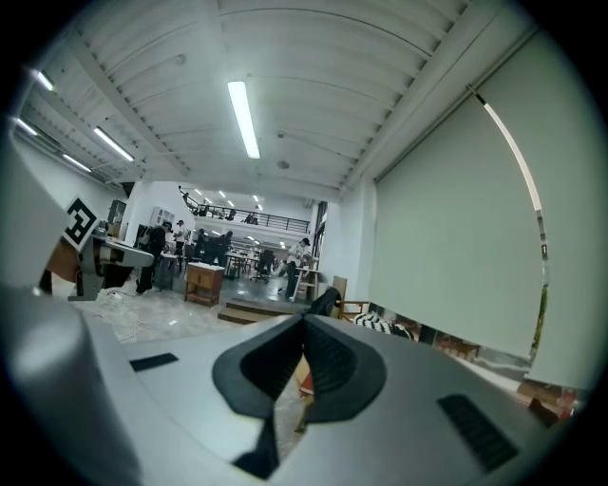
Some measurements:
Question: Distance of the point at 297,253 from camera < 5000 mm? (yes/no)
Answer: yes

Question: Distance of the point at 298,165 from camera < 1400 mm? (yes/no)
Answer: no

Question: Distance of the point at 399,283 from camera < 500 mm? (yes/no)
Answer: no

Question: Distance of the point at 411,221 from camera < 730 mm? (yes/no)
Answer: no

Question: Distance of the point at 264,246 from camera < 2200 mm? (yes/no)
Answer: no

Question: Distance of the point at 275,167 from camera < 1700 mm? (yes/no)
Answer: no

